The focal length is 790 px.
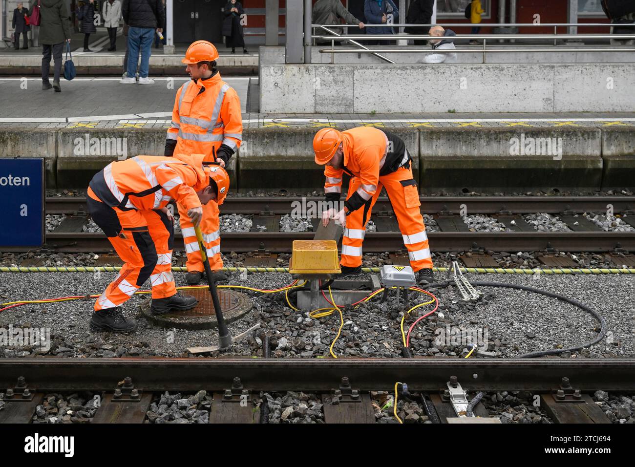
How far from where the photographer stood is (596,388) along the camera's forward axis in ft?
17.0

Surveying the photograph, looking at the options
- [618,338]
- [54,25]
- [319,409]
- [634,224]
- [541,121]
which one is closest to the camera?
[319,409]

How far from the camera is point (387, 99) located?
12.8m

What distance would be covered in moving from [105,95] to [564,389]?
11.3 metres

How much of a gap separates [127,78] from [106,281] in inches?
367

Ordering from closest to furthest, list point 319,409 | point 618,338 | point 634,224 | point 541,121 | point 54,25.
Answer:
1. point 319,409
2. point 618,338
3. point 634,224
4. point 541,121
5. point 54,25

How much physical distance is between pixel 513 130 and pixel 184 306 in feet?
19.8

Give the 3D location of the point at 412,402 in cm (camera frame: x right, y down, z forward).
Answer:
(62, 109, 508)

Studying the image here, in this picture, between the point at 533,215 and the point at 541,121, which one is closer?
the point at 533,215

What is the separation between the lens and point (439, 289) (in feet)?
24.1

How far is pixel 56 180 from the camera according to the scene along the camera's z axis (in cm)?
1052

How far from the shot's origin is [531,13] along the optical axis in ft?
89.0

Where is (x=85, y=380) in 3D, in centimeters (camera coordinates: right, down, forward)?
(-153, 97, 519)

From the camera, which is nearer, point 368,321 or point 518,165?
point 368,321

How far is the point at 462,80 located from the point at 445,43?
2652mm

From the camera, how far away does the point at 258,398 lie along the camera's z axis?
200 inches

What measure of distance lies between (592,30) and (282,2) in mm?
10891

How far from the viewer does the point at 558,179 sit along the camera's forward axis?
1084cm

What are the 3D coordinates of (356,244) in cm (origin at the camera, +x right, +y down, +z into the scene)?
(37, 11, 754)

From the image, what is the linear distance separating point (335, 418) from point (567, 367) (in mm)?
1602

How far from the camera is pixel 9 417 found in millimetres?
4801

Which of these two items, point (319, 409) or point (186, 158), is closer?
point (319, 409)

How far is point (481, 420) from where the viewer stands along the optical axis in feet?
15.4
